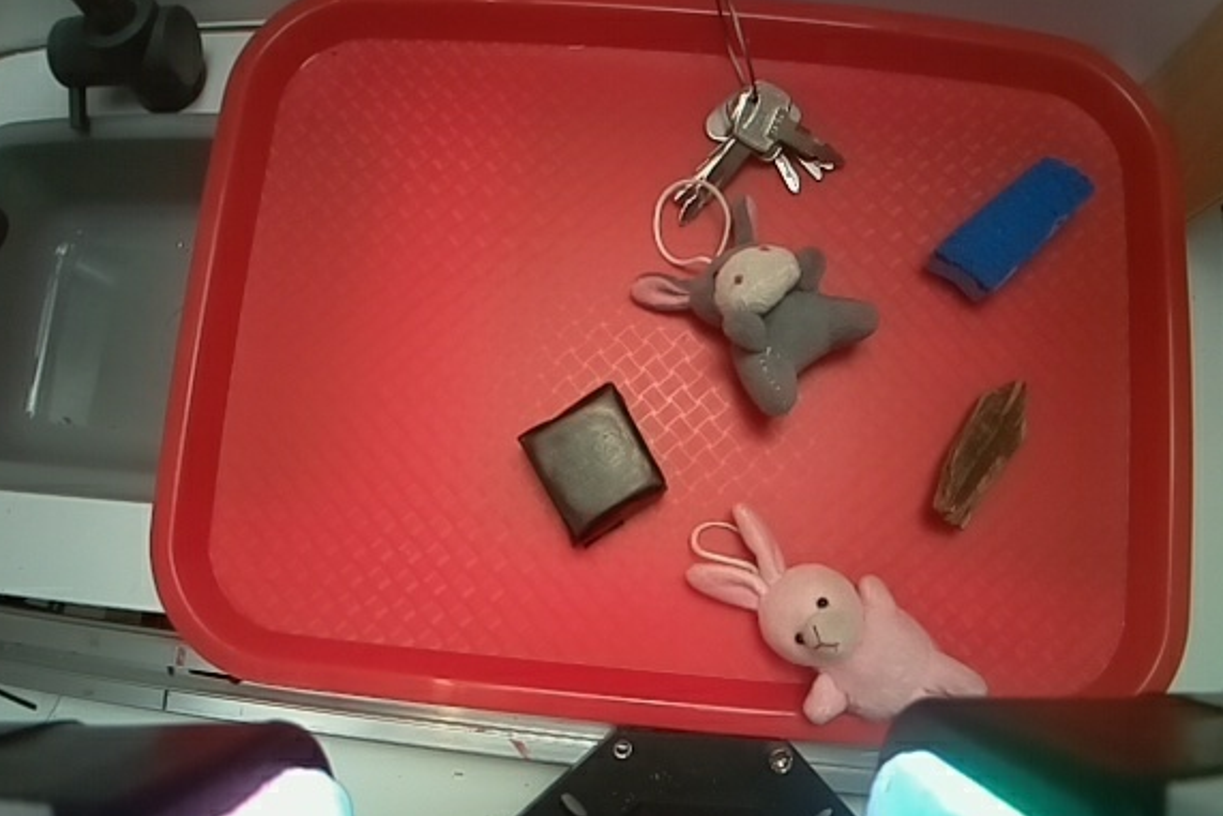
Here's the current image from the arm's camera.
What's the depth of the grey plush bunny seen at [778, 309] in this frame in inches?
Approximately 10.3 inches.
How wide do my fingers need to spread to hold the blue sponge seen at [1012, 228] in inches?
Approximately 1.1 inches.
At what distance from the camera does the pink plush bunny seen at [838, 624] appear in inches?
Approximately 9.9 inches.
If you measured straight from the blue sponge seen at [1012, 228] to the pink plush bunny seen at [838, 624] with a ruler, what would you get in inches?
Approximately 7.0 inches.
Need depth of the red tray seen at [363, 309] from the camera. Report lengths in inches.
Approximately 11.8 inches.
